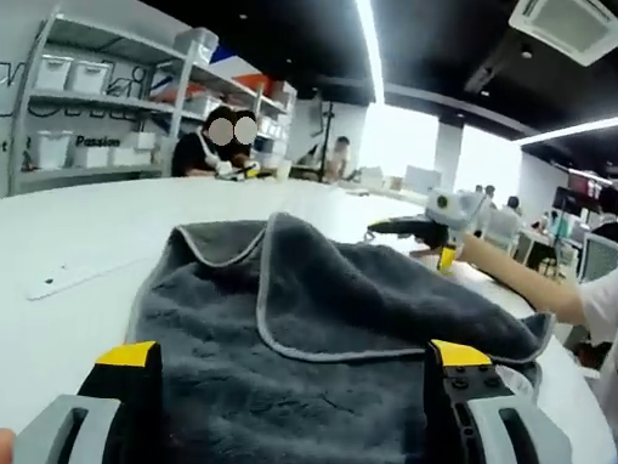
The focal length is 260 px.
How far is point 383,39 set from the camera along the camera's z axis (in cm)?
289.6

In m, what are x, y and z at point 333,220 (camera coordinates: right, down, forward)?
(0.063, -0.030, 0.671)

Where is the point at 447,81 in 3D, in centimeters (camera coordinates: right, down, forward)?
(260.7, -274.5, 365.9)

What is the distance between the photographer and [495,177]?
4739mm

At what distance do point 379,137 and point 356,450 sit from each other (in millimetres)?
6273

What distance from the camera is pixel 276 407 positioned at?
117mm

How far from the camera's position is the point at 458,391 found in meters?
0.068

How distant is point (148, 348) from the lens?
8.7 centimetres

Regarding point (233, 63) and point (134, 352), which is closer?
point (134, 352)

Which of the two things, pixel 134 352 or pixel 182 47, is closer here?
pixel 134 352

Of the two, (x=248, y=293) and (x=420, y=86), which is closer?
(x=248, y=293)

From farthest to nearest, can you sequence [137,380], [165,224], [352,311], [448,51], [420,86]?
[420,86]
[448,51]
[165,224]
[352,311]
[137,380]

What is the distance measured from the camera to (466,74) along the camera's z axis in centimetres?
306.7

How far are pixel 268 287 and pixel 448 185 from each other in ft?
20.046

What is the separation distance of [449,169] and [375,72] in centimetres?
290.8

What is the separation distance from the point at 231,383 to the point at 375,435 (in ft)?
0.287

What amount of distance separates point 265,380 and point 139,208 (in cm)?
49.2

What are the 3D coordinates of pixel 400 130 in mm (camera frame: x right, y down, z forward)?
(2159, -2359, 5444)

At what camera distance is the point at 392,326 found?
0.192 m

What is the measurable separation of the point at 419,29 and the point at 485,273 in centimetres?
345.4

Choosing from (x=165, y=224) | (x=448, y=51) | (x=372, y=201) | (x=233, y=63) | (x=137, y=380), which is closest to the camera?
(x=137, y=380)

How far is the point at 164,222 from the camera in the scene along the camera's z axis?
1.331 feet

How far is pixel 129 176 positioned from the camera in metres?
2.202
